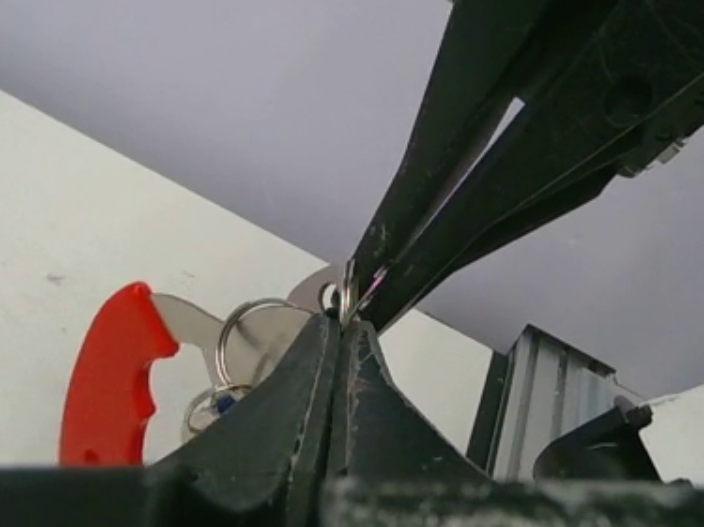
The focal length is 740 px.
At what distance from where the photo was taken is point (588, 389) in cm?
66.3

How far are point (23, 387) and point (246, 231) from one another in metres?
0.260

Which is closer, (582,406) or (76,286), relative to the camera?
(76,286)

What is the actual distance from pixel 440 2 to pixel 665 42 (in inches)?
19.42

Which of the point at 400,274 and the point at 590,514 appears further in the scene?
the point at 400,274

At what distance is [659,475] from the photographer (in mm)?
343

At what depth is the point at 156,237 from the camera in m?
0.606

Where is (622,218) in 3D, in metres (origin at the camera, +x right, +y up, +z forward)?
(0.230, 0.038, 0.621)

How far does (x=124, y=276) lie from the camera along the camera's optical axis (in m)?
0.555

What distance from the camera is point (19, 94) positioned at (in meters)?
0.751

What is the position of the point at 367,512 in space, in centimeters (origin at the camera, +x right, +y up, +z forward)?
(0.1, -1.1, 3.3)

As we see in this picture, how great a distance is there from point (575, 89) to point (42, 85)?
71.1 centimetres

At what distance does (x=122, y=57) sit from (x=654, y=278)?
1.725ft

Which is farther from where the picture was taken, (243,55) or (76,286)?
(243,55)

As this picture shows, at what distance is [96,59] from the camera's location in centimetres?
70.5

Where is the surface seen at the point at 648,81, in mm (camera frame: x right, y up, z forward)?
(53, 33, 130)

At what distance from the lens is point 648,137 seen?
170 millimetres

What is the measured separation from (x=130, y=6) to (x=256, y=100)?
0.470 feet

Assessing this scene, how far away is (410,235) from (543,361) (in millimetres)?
544

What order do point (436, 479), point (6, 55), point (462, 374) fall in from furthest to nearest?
1. point (6, 55)
2. point (462, 374)
3. point (436, 479)

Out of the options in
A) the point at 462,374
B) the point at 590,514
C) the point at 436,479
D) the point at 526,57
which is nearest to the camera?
the point at 590,514

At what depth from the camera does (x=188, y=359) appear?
0.514m

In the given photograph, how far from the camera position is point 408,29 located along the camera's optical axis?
604mm
